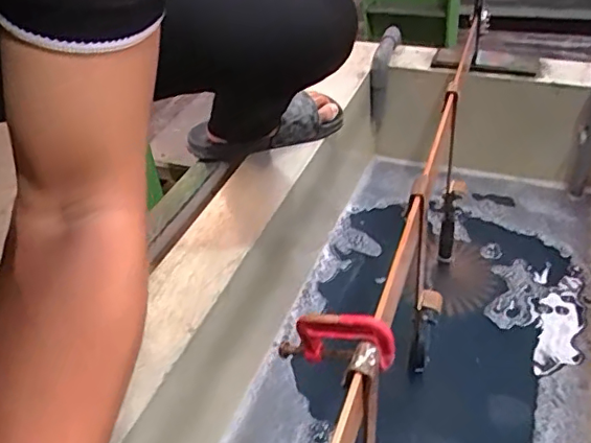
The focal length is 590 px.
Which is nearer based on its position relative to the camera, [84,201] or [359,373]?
[84,201]

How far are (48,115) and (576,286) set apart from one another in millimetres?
954

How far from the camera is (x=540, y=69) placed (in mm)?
1082

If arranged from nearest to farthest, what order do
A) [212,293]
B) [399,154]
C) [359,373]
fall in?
[359,373] < [212,293] < [399,154]

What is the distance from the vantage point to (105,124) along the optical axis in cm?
28.0

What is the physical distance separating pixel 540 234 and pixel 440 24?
732 mm

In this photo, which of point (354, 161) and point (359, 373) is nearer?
point (359, 373)

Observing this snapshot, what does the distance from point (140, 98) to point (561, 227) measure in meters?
1.02

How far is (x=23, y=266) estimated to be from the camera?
297 millimetres

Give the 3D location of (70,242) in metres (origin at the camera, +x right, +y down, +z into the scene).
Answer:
(-0.112, 0.011, 0.294)

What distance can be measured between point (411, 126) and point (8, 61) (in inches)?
42.36

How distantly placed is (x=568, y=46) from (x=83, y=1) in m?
2.06

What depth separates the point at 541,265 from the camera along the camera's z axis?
1.05 m

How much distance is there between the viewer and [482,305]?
1.01 m

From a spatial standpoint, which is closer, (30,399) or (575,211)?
(30,399)

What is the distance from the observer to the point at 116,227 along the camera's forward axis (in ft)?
0.97

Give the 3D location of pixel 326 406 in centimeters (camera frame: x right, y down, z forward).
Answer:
(4.6, 27.0, 85.3)

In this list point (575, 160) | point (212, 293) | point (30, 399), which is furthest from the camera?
point (575, 160)

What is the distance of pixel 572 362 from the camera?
91.9cm

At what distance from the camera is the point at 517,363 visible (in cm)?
90.0

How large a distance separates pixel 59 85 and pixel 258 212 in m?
0.61

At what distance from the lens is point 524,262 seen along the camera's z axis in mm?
1043

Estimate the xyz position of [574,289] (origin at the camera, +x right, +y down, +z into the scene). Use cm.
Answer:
(47.5, 11.6, 98.9)
